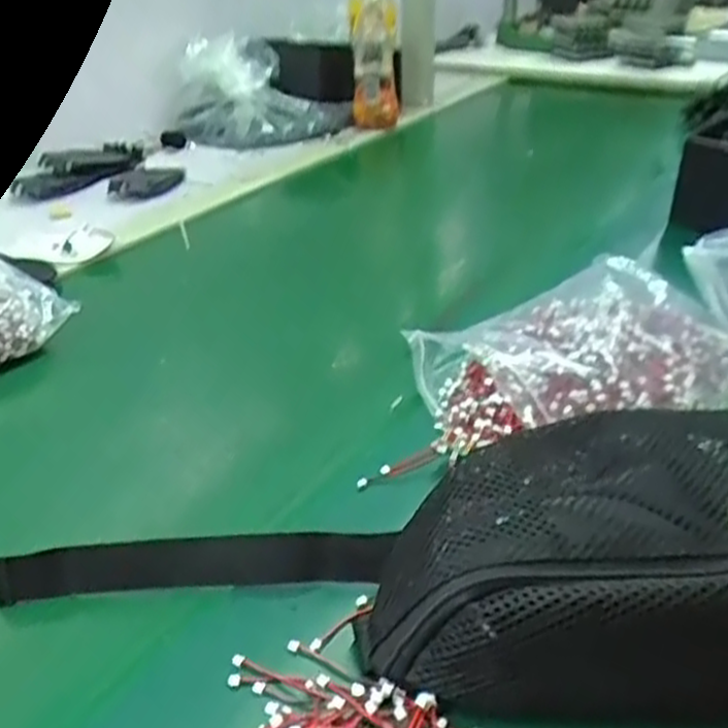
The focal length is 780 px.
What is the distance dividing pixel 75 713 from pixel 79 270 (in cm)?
52.2

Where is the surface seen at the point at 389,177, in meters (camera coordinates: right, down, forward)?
(0.039, -0.287, 1.196)

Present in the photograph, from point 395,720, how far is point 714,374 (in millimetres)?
341

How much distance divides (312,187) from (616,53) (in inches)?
33.05

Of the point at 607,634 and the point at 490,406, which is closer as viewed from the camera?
the point at 607,634

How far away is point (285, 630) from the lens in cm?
36.3

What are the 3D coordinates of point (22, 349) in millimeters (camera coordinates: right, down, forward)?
(-265, -12, 604)

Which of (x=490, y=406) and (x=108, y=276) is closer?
(x=490, y=406)

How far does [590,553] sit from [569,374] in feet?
0.539

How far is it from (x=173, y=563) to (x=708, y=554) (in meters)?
0.250

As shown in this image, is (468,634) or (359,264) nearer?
(468,634)

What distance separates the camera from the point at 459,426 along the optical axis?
0.496 m

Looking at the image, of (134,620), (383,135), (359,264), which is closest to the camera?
(134,620)

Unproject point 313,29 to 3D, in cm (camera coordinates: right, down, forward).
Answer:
(-7.9, -53.0, 122.7)

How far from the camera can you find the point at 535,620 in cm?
29.7

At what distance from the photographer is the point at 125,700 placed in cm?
33.2

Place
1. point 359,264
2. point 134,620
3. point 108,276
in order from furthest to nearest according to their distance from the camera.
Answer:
point 359,264
point 108,276
point 134,620

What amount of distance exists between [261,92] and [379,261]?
32.4 cm

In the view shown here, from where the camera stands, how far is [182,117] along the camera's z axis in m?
1.182

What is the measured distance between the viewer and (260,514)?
46.3 centimetres

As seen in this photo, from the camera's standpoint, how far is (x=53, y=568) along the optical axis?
0.391 meters

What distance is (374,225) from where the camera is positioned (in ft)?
4.093

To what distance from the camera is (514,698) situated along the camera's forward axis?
314 millimetres
